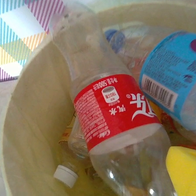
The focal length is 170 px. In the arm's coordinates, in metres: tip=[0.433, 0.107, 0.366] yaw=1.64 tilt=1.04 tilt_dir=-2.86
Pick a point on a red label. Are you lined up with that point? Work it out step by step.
Red label: pixel (115, 109)
Spot straight below the gripper: (99, 166)
Error right in the picture ≈ 0.018 m
Error up in the picture ≈ 0.037 m
Picture right, in the arm's axes = (cos(yaw), sin(yaw)) = (cos(1.64), sin(1.64)) = (-0.069, 0.998)
Picture up, in the arm's axes = (-sin(yaw), cos(yaw)) = (-0.998, -0.069)
Move = error right × picture right + error up × picture up = 0.018 × (-0.069, 0.998) + 0.037 × (-0.998, -0.069) = (-0.038, 0.015) m
Target = tip + move = (0.433, 0.107) + (-0.038, 0.015) = (0.395, 0.122) m
Distance to move = √((-0.038)² + 0.015²) = 0.041 m
Lined up (within 0.02 m)? 0.041 ≥ 0.02, so no
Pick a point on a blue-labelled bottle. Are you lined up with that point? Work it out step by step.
Blue-labelled bottle: pixel (180, 74)
Spot straight below the gripper: (99, 166)
Error right in the picture ≈ 0.068 m
Error up in the picture ≈ 0.056 m
Picture right, in the arm's axes = (cos(yaw), sin(yaw)) = (cos(1.64), sin(1.64)) = (-0.069, 0.998)
Picture up, in the arm's axes = (-sin(yaw), cos(yaw)) = (-0.998, -0.069)
Move = error right × picture right + error up × picture up = 0.068 × (-0.069, 0.998) + 0.056 × (-0.998, -0.069) = (-0.061, 0.064) m
Target = tip + move = (0.433, 0.107) + (-0.061, 0.064) = (0.372, 0.171) m
Distance to move = √((-0.061)² + 0.064²) = 0.088 m
Lined up (within 0.02 m)? 0.088 ≥ 0.02, so no
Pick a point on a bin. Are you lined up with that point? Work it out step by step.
Bin: pixel (33, 118)
Spot straight below the gripper: (99, 166)
Error right in the picture ≈ -0.106 m
Error up in the picture ≈ 0.076 m
Picture right, in the arm's axes = (cos(yaw), sin(yaw)) = (cos(1.64), sin(1.64)) = (-0.069, 0.998)
Picture up, in the arm's axes = (-sin(yaw), cos(yaw)) = (-0.998, -0.069)
Move = error right × picture right + error up × picture up = -0.106 × (-0.069, 0.998) + 0.076 × (-0.998, -0.069) = (-0.069, -0.111) m
Target = tip + move = (0.433, 0.107) + (-0.069, -0.111) = (0.364, -0.004) m
Distance to move = √((-0.069)² + (-0.111)²) = 0.131 m
Lined up (within 0.02 m)? 0.131 ≥ 0.02, so no
